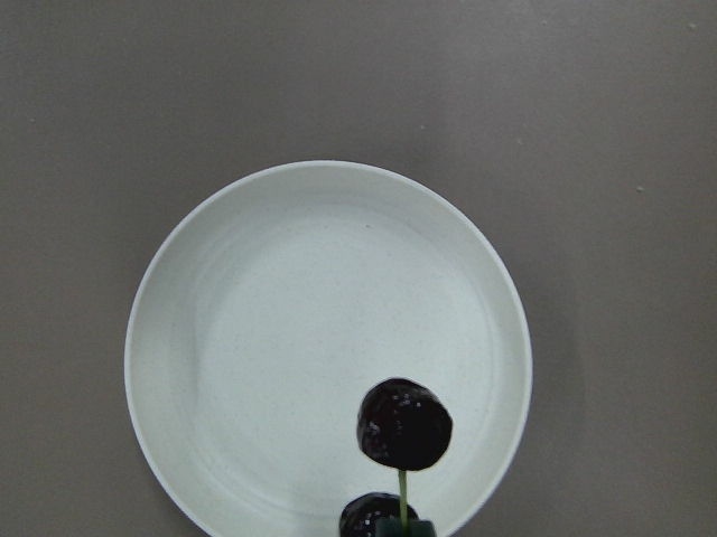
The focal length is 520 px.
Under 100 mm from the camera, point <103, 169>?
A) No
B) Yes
A) No
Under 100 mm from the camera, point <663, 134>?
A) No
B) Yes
A) No
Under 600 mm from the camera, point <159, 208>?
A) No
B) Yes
B) Yes
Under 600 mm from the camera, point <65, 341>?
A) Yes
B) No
A) Yes
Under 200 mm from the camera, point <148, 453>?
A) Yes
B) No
B) No
